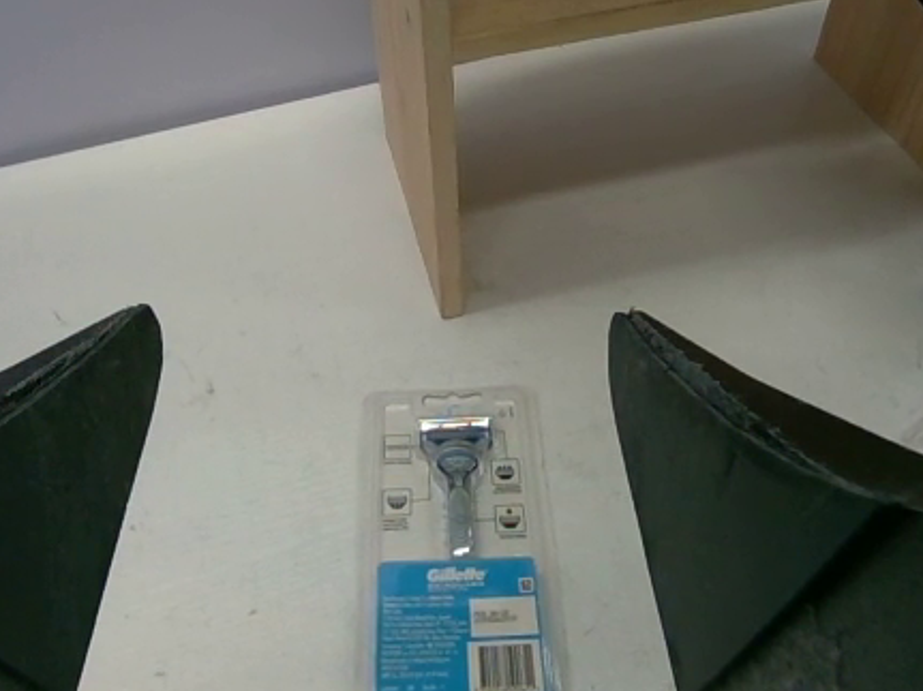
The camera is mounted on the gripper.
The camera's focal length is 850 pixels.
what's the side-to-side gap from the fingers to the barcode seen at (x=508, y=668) I need to move sideways to line up with the barcode seen at (x=508, y=668), and the move is 5 cm right.
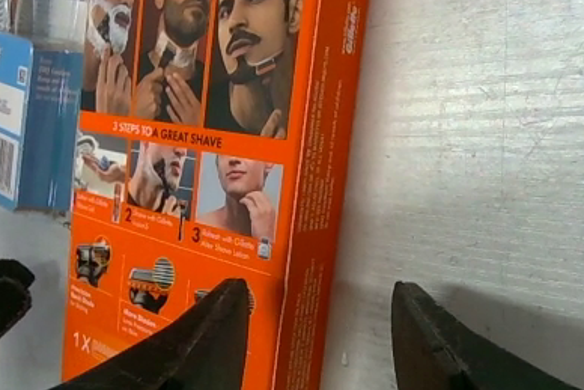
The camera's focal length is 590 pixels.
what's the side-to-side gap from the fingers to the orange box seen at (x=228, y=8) I need to move sideways to line up with the orange box seen at (x=228, y=8), and the move is 2 cm left.
